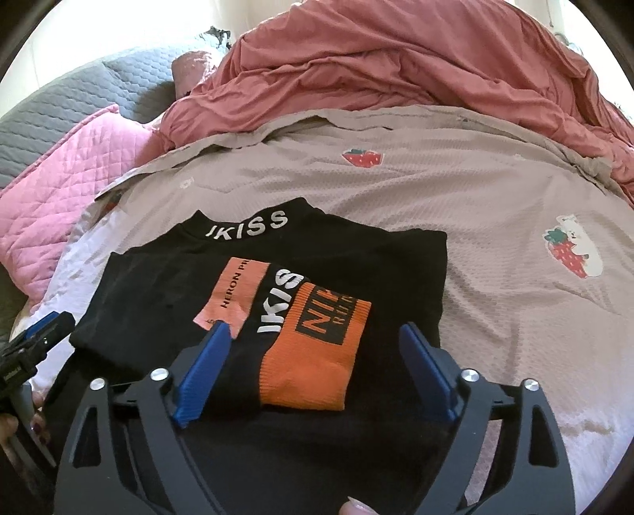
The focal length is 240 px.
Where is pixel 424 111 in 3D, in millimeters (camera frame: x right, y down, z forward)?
(202, -275, 353)

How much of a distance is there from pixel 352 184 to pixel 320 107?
280 mm

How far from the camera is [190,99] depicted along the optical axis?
0.48 m

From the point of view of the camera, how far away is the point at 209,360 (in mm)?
87

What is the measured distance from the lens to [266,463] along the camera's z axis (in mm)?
103

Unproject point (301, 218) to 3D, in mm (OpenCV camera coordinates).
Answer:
(-14, -42, 241)

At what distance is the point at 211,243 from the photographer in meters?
0.24

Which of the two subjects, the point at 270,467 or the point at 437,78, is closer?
the point at 270,467

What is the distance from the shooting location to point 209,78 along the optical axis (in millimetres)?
589

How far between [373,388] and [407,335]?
4.9 cm

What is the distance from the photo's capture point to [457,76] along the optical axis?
31.1 cm

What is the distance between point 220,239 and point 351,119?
1.085 ft

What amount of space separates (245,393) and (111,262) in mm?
301

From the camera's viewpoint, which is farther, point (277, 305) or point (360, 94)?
point (360, 94)

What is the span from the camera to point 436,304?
0.15 meters

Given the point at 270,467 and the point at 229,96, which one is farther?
the point at 229,96

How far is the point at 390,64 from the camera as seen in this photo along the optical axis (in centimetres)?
36.3
